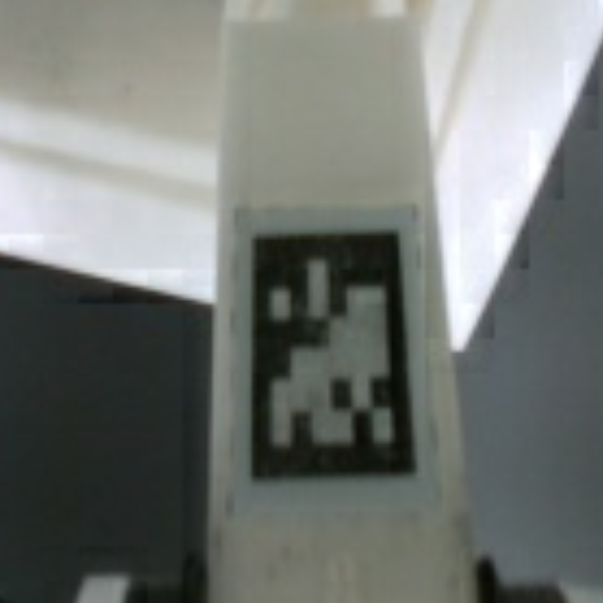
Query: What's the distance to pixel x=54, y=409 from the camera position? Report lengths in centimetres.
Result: 24.8 cm
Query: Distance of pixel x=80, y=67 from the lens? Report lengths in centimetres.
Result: 14.0 cm
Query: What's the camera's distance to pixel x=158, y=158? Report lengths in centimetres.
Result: 13.9 cm
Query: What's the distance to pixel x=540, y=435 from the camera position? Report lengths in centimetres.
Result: 24.1 cm
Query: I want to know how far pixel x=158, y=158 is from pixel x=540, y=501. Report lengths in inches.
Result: 7.2 in
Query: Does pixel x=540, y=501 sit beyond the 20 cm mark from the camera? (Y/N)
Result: Y
